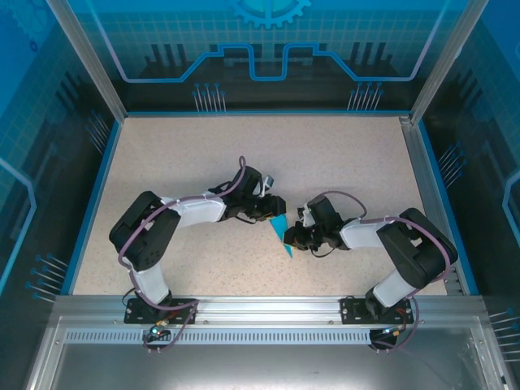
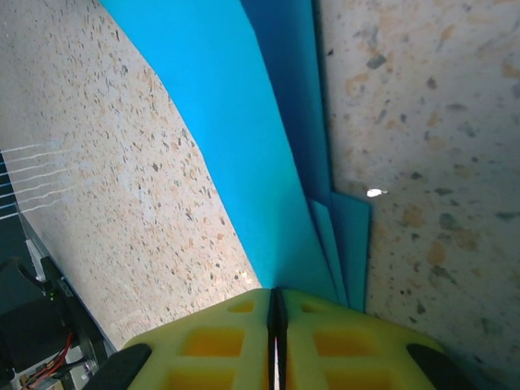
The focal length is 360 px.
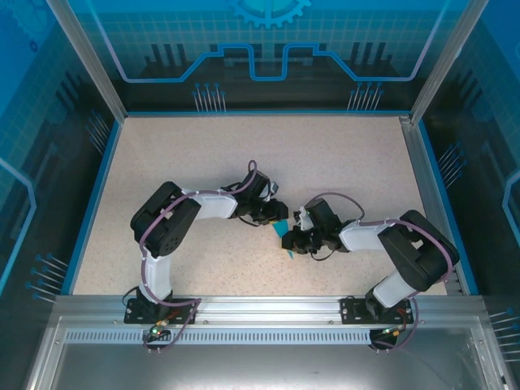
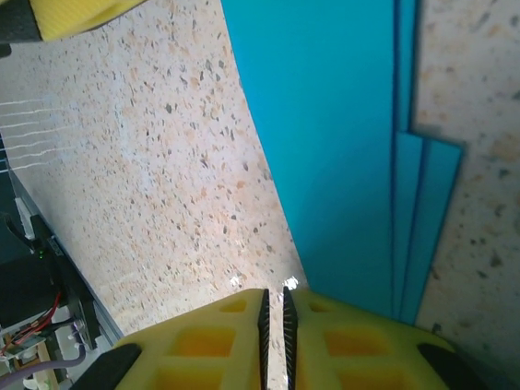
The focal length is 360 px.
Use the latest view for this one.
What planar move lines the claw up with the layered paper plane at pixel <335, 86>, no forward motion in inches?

The sideways and vertical offset from the gripper's axis to the layered paper plane at pixel <335, 86> is 0.4 in right and 2.2 in up.

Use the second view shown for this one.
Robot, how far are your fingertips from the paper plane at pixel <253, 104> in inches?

The paper plane at pixel <253, 104> is located 2.1 in from the end effector's fingertips.

